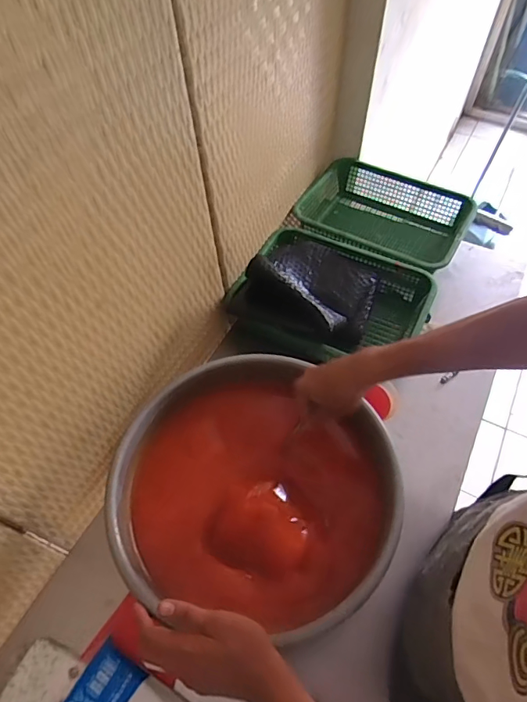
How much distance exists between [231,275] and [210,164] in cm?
22.8

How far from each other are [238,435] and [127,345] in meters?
0.210

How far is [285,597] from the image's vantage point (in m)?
0.553

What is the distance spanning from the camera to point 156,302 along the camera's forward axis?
69.4cm

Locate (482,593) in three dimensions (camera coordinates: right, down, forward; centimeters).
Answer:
(18.5, 20.5, 37.5)

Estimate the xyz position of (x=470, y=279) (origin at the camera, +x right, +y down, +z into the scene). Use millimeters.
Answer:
(458, -158, 997)

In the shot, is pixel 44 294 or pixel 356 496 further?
pixel 356 496

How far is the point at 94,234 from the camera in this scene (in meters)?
0.536

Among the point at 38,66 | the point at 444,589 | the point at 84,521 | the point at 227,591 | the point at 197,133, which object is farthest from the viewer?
the point at 84,521

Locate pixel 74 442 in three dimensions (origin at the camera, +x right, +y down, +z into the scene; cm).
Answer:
(-27.4, 13.3, 66.2)

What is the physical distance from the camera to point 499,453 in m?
1.674

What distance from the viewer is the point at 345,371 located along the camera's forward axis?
0.525 meters

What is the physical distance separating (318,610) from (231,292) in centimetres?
55.3

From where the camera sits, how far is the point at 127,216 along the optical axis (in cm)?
57.1

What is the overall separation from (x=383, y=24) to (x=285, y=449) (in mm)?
860

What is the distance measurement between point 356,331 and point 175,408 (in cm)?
38.2

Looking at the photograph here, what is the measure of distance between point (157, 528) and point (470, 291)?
803mm

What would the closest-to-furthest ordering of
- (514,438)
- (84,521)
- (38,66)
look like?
1. (38,66)
2. (84,521)
3. (514,438)

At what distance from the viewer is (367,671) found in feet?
2.331

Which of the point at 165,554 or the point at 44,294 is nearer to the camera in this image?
the point at 44,294

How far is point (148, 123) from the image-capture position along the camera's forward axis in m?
0.532

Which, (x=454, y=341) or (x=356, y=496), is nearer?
(x=454, y=341)

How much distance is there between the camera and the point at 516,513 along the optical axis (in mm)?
384
